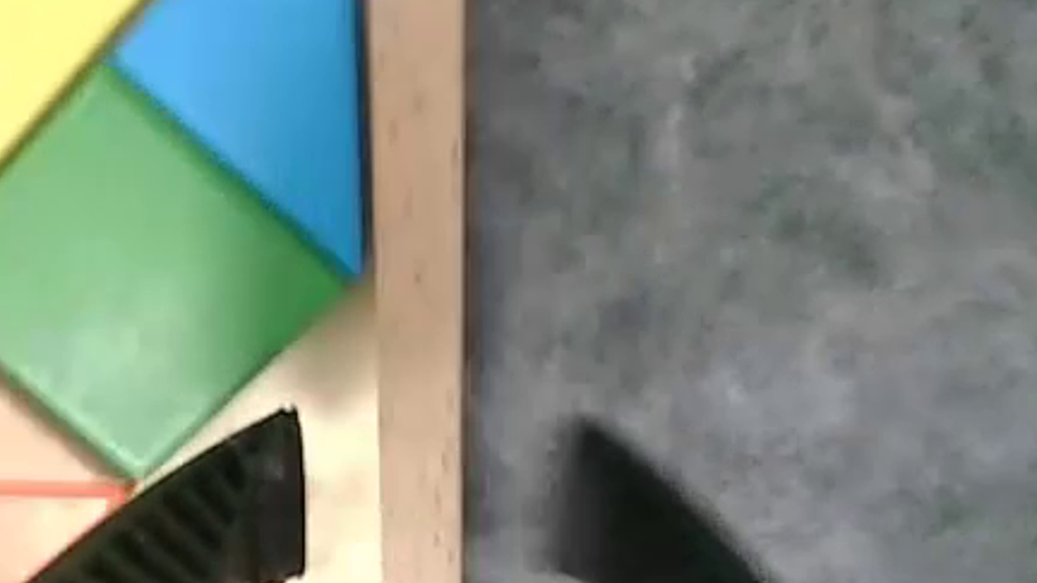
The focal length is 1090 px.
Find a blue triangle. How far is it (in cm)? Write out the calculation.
Location: (265, 37)
Edge pixels: (125, 34), (360, 32)
Size in the image = √((360 - 125)² + (34 - 32)²) = 235 px
Physical size ≈ 2.7 cm
Depth = focal length · physical size / size in the image = 1090 · 2.7 / 235 = 12.5 cm
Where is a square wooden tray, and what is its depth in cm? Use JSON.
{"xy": [423, 178], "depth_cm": 12.3}
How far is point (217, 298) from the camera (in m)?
0.131
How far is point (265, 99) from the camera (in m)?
0.123
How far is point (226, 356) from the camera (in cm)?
13.3
